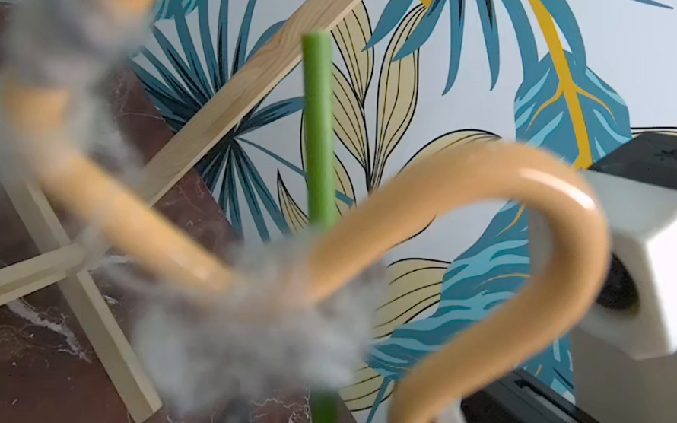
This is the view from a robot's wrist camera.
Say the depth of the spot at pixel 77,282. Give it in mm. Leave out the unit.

440

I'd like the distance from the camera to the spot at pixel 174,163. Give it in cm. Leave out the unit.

38.6

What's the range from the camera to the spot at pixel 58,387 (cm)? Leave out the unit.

40.9

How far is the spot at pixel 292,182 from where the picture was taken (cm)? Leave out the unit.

70.6

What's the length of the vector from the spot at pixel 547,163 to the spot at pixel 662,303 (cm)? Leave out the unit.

7.0

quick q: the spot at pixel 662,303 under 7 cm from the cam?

No.

